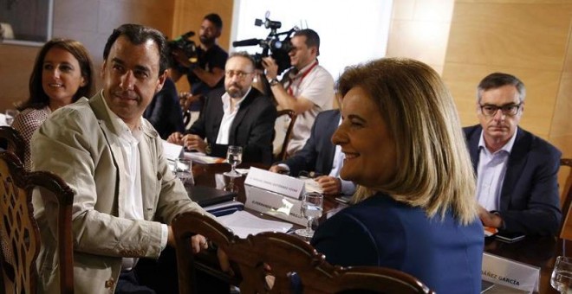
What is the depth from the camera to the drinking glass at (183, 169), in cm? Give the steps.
Edges: (182, 158), (185, 184)
True span across the view ≈ 10.5 cm
Span in the image = √((185 - 182)² + (184 - 158)²) = 26 px
Focal length ≈ 510 px
Distance = focal length · true span / span in the image = 510 · 10.5 / 26 = 206.0 cm
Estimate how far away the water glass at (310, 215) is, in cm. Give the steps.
Edges: (315, 192), (305, 237)
True span across the view ≈ 14.9 cm
Span in the image = √((315 - 305)² + (237 - 192)²) = 46 px
Distance = focal length · true span / span in the image = 510 · 14.9 / 46 = 165.2 cm
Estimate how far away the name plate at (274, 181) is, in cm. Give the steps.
Edges: (247, 174), (303, 190)
True span across the view ≈ 22.1 cm
Span in the image = √((303 - 247)² + (190 - 174)²) = 58 px
Distance = focal length · true span / span in the image = 510 · 22.1 / 58 = 194.3 cm
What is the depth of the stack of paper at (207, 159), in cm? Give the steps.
Edges: (183, 154), (227, 162)
True span across the view ≈ 23.6 cm
Span in the image = √((227 - 183)² + (162 - 154)²) = 45 px
Distance = focal length · true span / span in the image = 510 · 23.6 / 45 = 267.5 cm
